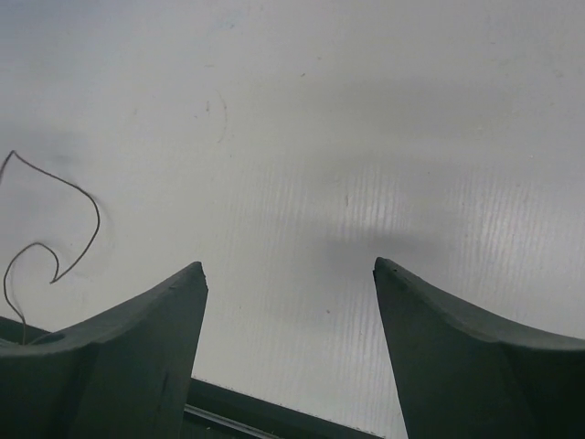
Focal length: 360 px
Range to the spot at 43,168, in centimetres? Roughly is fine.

Roughly 37 cm.

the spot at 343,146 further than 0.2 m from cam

Yes

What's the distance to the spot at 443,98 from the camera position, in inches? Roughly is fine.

The depth is 10 in.

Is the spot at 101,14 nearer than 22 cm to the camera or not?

No

